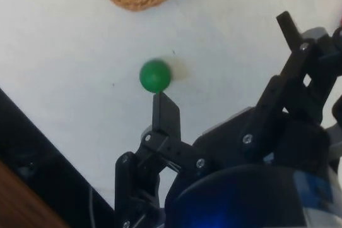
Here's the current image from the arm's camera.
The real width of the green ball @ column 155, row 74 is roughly 1.8 inches.
